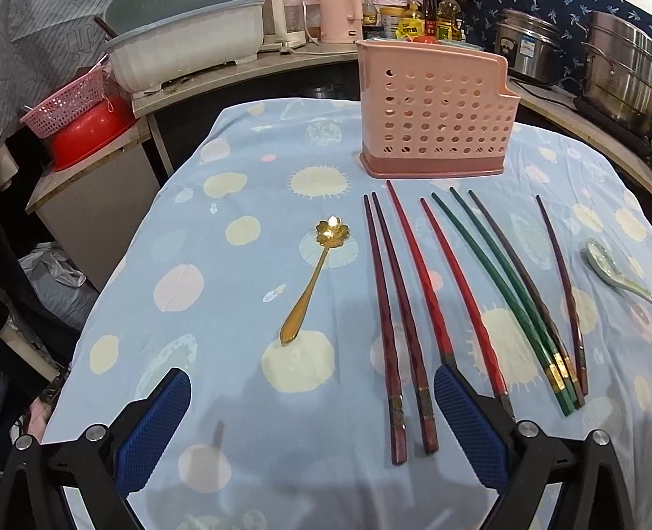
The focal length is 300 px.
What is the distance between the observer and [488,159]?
1.024 ft

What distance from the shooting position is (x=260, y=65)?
0.584m

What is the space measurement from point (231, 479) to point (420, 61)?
0.348m

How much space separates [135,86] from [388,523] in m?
0.837

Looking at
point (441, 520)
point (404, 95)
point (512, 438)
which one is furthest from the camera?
point (404, 95)

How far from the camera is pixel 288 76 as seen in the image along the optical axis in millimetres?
721

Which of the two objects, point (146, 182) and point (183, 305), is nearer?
point (183, 305)

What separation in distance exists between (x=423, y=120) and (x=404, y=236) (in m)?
0.127

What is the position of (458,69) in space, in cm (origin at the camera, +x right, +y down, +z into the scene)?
(12.9, -18.8, 22.4)

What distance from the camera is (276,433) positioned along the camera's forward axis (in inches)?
5.88

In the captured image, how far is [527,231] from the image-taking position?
25.6 cm

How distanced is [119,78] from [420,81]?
0.675 metres

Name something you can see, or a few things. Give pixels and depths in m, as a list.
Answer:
- gold flower spoon (314,274): 0.230 m
- blue spotted tablecloth (221,304): 0.212 m
- dish tub (181,45): 0.496 m
- pink perforated utensil holder (436,118): 0.267 m

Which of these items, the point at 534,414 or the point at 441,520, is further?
the point at 534,414

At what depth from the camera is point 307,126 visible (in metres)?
0.402

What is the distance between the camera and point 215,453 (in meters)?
0.139

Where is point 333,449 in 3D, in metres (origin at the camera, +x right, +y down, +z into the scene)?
(0.005, 0.101, 0.143)

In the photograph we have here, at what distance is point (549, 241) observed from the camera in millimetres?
245
